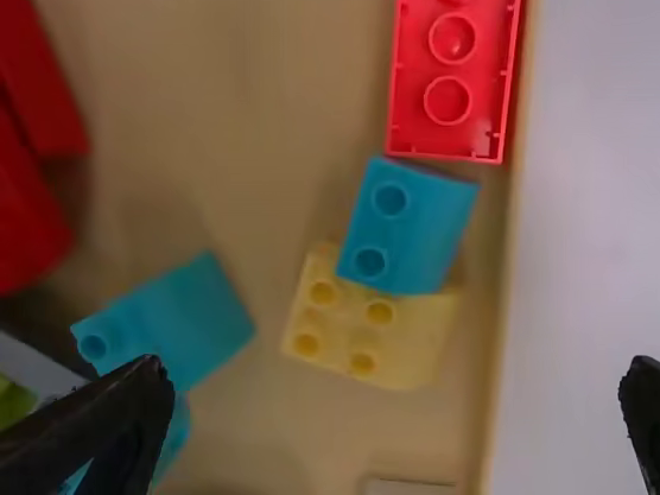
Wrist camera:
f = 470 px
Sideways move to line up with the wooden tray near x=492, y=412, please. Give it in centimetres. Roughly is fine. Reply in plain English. Taken left-right from the claw, the wooden tray near x=492, y=412 is located 3 cm to the right.
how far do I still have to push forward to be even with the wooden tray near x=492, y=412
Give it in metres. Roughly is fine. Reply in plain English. In the gripper's forward direction, the gap from the tips to the wooden tray near x=492, y=412 measures 0.04 m.
